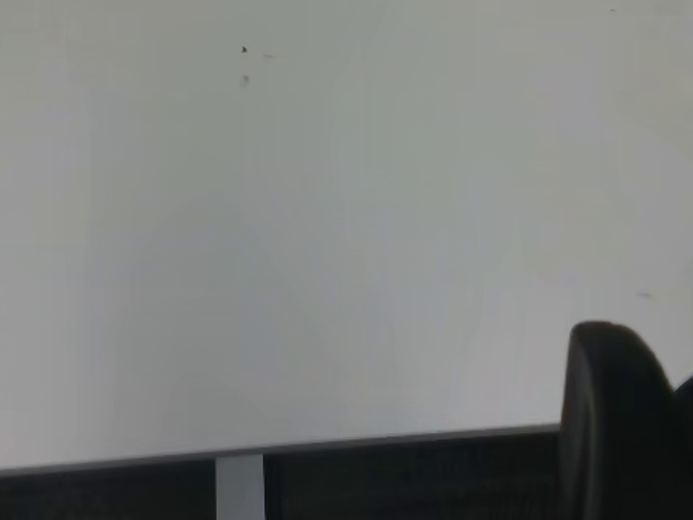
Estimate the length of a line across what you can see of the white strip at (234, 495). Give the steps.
Real size: about 5.7 cm
Endpoints: (217, 495), (263, 495)
Size in the image = 263 - 217 = 46 px
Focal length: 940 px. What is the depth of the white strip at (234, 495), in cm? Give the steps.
Distance from the camera = focal length * real size / size in the image = 940 * 5.7 / 46 = 116.5 cm
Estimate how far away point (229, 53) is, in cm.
56.4
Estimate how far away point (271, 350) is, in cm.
48.0
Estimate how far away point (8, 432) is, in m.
0.46
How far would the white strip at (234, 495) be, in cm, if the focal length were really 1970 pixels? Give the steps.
Distance from the camera = focal length * real size / size in the image = 1970 * 5.7 / 46 = 244.1 cm
